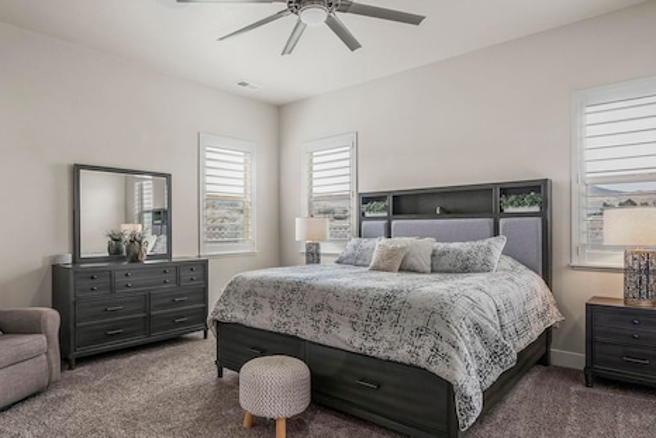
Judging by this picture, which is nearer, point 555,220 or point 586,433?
point 586,433

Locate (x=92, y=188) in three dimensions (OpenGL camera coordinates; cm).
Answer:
(-244, 32, -425)

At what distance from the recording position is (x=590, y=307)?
3456 mm

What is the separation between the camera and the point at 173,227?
5043mm

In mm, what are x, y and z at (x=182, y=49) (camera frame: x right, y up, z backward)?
(-1498, 1730, -4273)

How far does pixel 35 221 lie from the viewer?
12.7 ft

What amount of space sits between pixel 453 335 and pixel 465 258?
1610 mm

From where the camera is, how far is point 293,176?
6.16 meters

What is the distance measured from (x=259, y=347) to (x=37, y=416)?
154 cm

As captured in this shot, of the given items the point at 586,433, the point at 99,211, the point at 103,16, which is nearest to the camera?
the point at 586,433

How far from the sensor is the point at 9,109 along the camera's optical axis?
12.1 ft

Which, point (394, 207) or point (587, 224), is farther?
point (394, 207)

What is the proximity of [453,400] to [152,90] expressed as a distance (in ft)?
14.5

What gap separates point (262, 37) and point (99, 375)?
133 inches

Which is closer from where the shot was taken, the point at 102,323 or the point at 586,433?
the point at 586,433

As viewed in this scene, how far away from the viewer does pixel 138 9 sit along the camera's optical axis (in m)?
3.43

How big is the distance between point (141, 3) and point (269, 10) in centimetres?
103

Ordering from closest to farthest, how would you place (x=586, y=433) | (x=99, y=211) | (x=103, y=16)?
(x=586, y=433) < (x=103, y=16) < (x=99, y=211)

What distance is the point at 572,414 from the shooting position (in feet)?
9.77

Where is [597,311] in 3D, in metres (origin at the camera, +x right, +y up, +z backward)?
(2.02, -0.70, -3.42)

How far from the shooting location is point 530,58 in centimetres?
425

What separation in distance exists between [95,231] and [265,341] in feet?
7.77

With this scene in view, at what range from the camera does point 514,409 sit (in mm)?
3049
